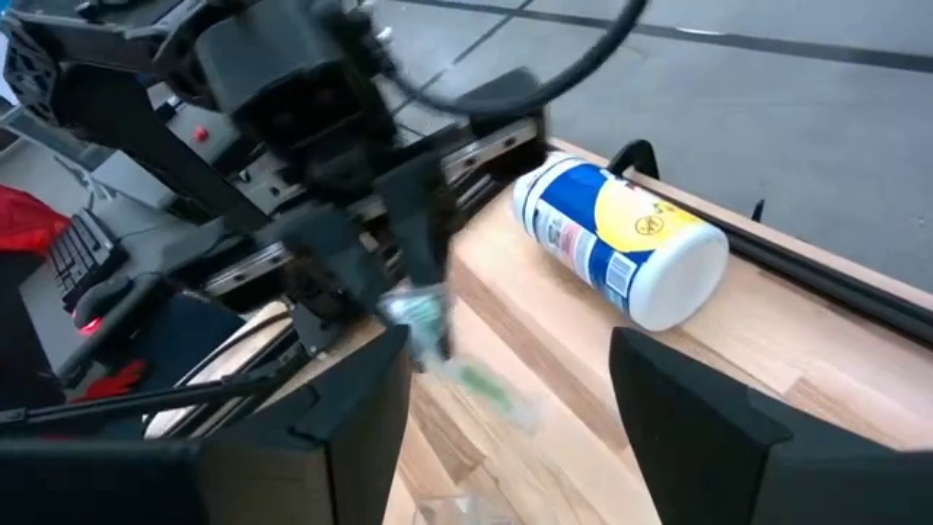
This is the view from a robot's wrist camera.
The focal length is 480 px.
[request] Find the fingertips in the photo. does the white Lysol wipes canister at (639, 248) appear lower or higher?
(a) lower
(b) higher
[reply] b
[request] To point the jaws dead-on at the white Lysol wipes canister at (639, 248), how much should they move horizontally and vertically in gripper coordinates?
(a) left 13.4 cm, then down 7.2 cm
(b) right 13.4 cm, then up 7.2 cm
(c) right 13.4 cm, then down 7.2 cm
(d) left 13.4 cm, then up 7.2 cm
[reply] c
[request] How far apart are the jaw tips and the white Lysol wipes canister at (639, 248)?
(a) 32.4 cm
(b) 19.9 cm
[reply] a
